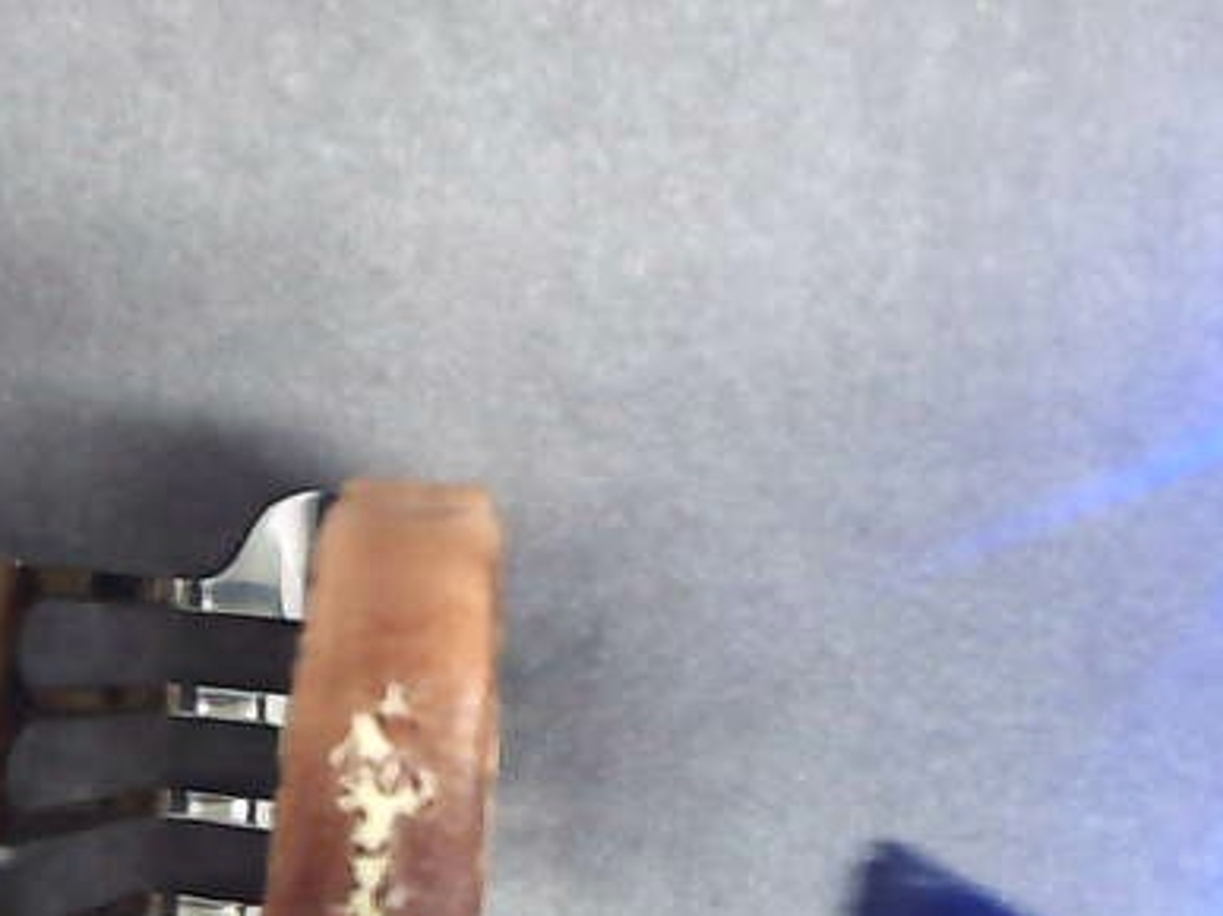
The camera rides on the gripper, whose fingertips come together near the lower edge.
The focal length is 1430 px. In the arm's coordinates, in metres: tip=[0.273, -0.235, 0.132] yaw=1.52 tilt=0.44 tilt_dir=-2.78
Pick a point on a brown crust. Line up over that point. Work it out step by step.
Brown crust: pixel (371, 889)
Spot straight below the gripper: (443, 894)
Error right in the picture ≈ -0.001 m
Error up in the picture ≈ 0.004 m
Picture right, in the arm's axes = (cos(yaw), sin(yaw)) = (cos(1.52), sin(1.52)) = (0.051, 0.999)
Picture up, in the arm's axes = (-sin(yaw), cos(yaw)) = (-0.999, 0.051)
Move = error right × picture right + error up × picture up = -0.001 × (0.051, 0.999) + 0.004 × (-0.999, 0.051) = (-0.004, -0.001) m
Goal = tip + move = (0.273, -0.235) + (-0.004, -0.001) = (0.269, -0.236) m
Distance to move = √((-0.004)² + (-0.001)²) = 0.004 m
Lined up to begin with (within 0.02 m)? 0.004 < 0.02, so yes
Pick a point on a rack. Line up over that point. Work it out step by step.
Rack: pixel (131, 803)
Spot straight below the gripper: (443, 894)
Error right in the picture ≈ -0.082 m
Error up in the picture ≈ -0.004 m
Picture right, in the arm's axes = (cos(yaw), sin(yaw)) = (cos(1.52), sin(1.52)) = (0.051, 0.999)
Picture up, in the arm's axes = (-sin(yaw), cos(yaw)) = (-0.999, 0.051)
Move = error right × picture right + error up × picture up = -0.082 × (0.051, 0.999) + (-0.004) × (-0.999, 0.051) = (0.000, -0.082) m
Goal = tip + move = (0.273, -0.235) + (0.000, -0.082) = (0.273, -0.317) m
Distance to move = √(0.000² + (-0.082)²) = 0.082 m
Lined up to begin with (within 0.02 m)? 0.082 ≥ 0.02, so no
